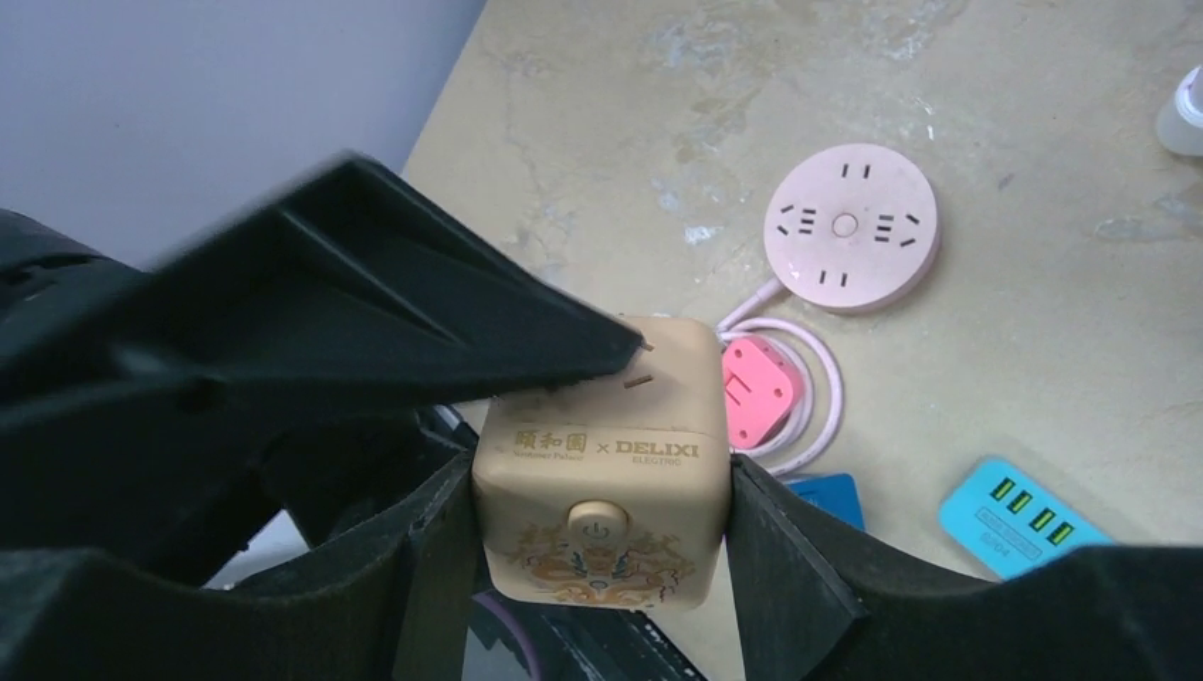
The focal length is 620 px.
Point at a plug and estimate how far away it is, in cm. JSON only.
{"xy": [762, 379], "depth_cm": 39.0}
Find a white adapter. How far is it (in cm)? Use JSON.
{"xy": [603, 454], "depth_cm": 11.9}
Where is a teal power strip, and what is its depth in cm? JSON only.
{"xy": [1005, 517], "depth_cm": 31.8}
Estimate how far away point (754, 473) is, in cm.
11.8
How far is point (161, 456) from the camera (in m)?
0.105
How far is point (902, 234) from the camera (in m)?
0.353
